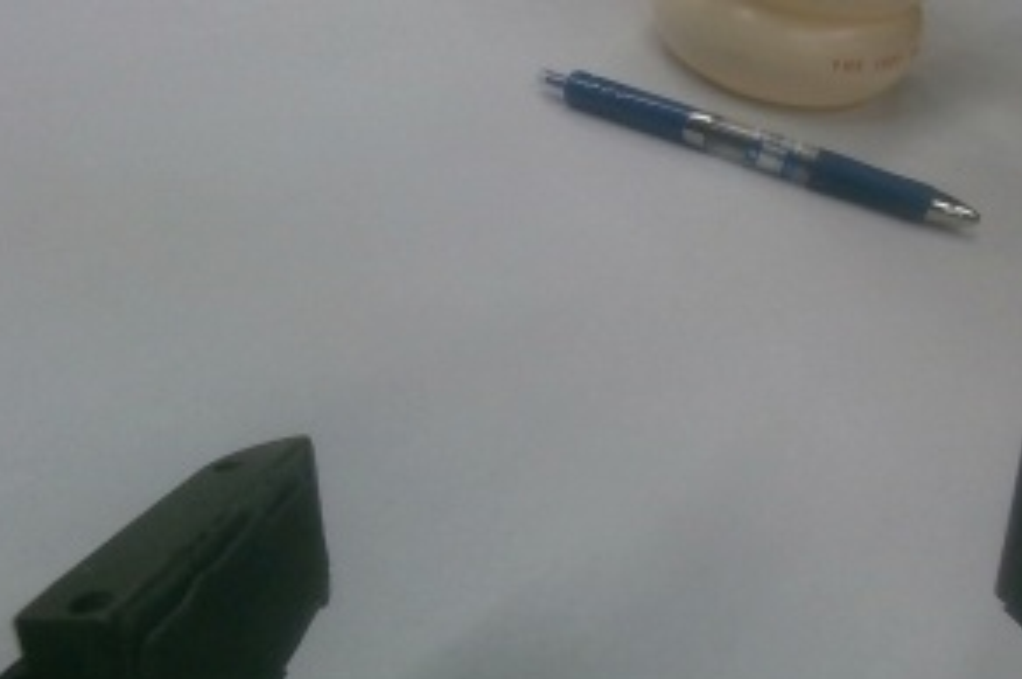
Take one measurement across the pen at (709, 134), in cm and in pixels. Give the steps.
Physical size ≈ 15.1 cm
Endpoints: (540, 79), (979, 223)
Size in pixels = √((979 - 540)² + (223 - 79)²) = 462 px
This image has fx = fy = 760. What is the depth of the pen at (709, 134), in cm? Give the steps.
Distance from the camera = focal length · physical size / size in pixels = 760 · 15.1 / 462 = 24.8 cm
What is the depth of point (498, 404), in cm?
17.3
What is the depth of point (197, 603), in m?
0.066
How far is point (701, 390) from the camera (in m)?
0.184
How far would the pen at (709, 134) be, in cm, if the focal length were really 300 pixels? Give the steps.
Distance from the camera = focal length · physical size / size in pixels = 300 · 15.1 / 462 = 9.8 cm
